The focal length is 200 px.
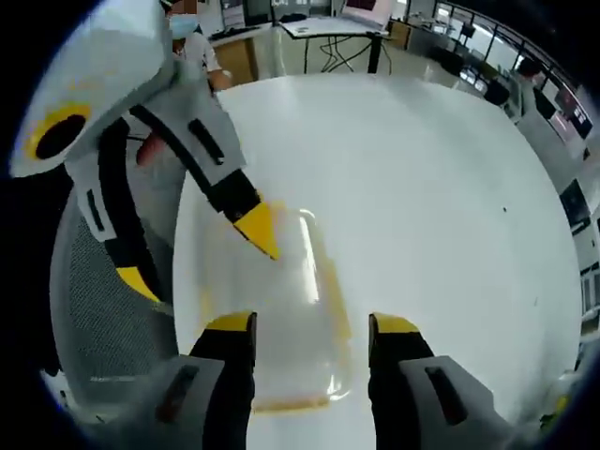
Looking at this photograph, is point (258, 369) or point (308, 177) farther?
point (308, 177)

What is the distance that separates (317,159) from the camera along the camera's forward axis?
29.1 cm

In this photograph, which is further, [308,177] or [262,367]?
[308,177]

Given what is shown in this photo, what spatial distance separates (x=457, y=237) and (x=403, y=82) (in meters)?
0.499

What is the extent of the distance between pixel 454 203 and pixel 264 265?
0.299 m

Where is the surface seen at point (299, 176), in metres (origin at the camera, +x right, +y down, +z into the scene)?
(-0.011, -0.074, 0.279)

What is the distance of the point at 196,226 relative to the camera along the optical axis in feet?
0.840

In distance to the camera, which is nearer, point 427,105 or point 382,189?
point 382,189

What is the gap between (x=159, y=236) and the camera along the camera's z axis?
0.802ft

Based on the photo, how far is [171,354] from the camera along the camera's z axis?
0.189m

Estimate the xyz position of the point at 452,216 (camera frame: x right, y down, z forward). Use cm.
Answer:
(22.3, -1.9, 24.6)

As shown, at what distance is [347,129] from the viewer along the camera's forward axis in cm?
32.1

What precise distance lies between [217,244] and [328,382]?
22.0 centimetres

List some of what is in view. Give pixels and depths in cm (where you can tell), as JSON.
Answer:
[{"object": "mesh chair", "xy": [103, 319]}, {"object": "container", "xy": [291, 328], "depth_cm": 19.9}, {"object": "person", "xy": [192, 42]}]

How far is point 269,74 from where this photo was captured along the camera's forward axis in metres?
1.684

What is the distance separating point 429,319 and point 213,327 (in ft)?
0.769

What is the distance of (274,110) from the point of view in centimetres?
35.7

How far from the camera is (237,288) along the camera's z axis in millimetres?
220
